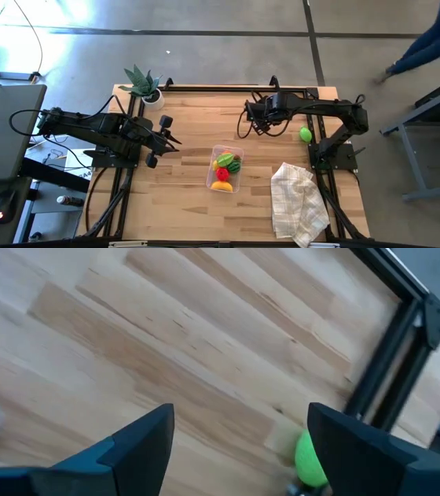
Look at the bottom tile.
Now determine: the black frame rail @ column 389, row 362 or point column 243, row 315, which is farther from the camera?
black frame rail @ column 389, row 362
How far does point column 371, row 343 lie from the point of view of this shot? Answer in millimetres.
366
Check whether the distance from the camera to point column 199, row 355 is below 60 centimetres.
Yes
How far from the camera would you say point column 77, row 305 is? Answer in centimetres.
24.6
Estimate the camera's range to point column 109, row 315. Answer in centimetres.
25.6
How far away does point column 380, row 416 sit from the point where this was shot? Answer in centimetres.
37.0
